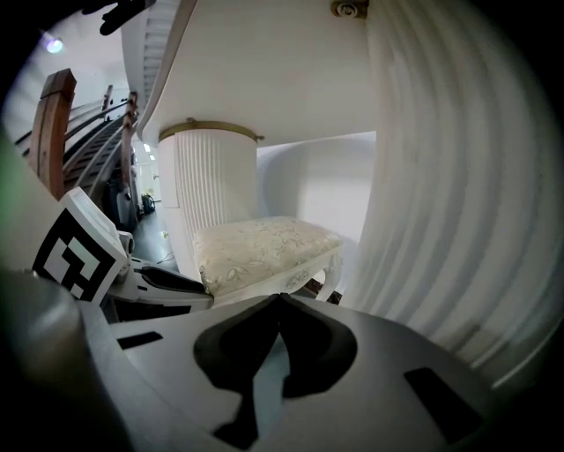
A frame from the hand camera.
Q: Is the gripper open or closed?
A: It looks closed.
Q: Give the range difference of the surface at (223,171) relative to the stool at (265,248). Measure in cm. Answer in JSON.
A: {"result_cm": 12.2}
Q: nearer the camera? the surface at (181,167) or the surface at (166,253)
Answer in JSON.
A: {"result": "surface at (181,167)"}
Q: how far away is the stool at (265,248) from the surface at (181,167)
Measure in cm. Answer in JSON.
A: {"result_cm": 33.7}
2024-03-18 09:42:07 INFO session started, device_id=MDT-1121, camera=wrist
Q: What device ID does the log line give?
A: The device ID in the log line is MDT-1121.
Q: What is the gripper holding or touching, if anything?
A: Nothing that can be clearly seen.
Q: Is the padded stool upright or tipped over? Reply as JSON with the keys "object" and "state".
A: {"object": "padded stool", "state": "upright"}
